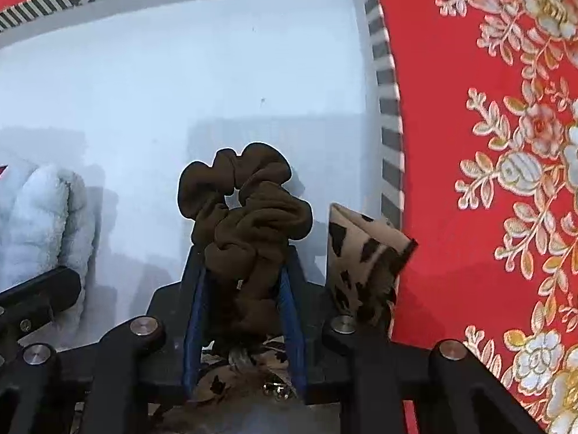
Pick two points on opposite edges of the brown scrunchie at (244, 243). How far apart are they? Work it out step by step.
Real size: about 3.6 cm
Edges: (203, 253), (311, 227)
Size in the image = sqrt((311 - 203)^2 + (253 - 227)^2) = 111 px
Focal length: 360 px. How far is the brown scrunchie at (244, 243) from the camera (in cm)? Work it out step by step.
Depth = focal length * real size / size in the image = 360 * 3.6 / 111 = 11.7 cm
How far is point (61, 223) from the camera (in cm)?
13.5
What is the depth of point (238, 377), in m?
0.103
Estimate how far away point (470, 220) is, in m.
0.124
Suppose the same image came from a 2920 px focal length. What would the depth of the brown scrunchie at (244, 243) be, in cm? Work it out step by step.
Depth = focal length * real size / size in the image = 2920 * 3.6 / 111 = 94.7 cm
